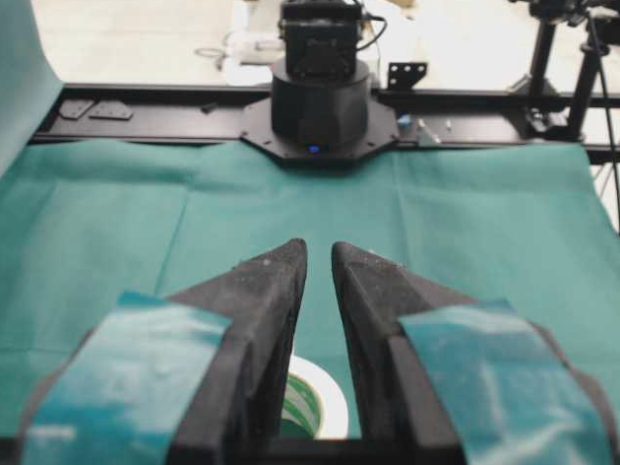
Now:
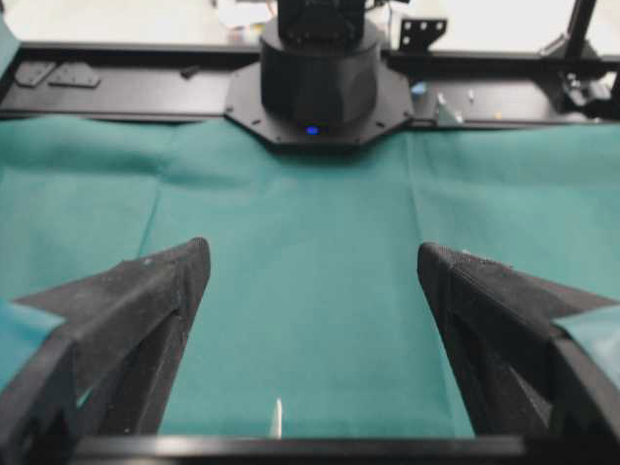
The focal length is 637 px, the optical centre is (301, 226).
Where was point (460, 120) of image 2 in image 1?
[438, 141]
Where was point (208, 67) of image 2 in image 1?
[224, 104]
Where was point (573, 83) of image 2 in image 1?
[536, 115]
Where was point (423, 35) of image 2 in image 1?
[407, 76]
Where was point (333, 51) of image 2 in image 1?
[331, 83]
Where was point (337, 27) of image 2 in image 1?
[334, 64]
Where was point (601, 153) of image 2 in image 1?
[556, 166]
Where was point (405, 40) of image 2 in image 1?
[392, 81]
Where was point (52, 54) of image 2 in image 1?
[91, 94]
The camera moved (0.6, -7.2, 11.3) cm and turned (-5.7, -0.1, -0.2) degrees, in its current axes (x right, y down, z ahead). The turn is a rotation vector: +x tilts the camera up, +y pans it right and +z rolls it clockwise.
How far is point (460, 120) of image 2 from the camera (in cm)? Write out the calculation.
In image 1: (438, 141)
Lens distortion: small
With the camera's turn undone = (438, 141) rotated by (5.7, 0.1, 0.2) degrees = (442, 76)
Disparity in y = 76 - 120 = -44 px
Pixels from centre = 76 - 226 = -150 px
Depth = (focal length * move down - pixels from centre * move ahead) / disparity = (637 * (-7.2) - (-150) * 11.3) / (-44) = (-4586.4 - (-1695)) / (-44) = -2891.4 / (-44) = 65.7 cm
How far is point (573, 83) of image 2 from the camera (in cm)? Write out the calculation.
In image 1: (536, 115)
Lens distortion: small
With the camera's turn undone = (536, 115) rotated by (5.7, 0.1, 0.2) degrees = (543, 49)
Disparity in y = 49 - 83 = -34 px
Pixels from centre = 49 - 226 = -177 px
Depth = (focal length * move down - pixels from centre * move ahead) / disparity = (637 * (-7.2) - (-177) * 11.3) / (-34) = (-4586.4 - (-2000.1)) / (-34) = -2586.3 / (-34) = 76.1 cm
